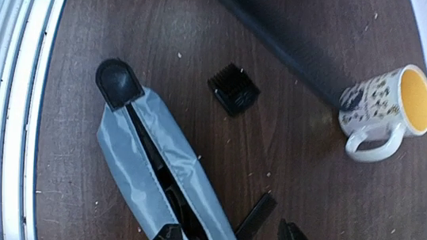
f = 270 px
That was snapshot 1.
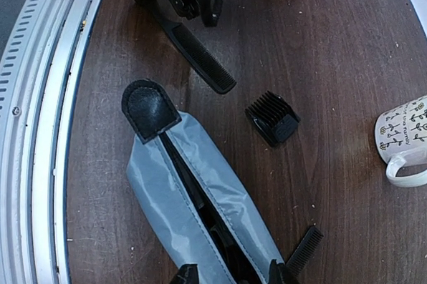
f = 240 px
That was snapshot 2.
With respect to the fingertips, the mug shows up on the right side of the frame.
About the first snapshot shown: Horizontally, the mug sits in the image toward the right.
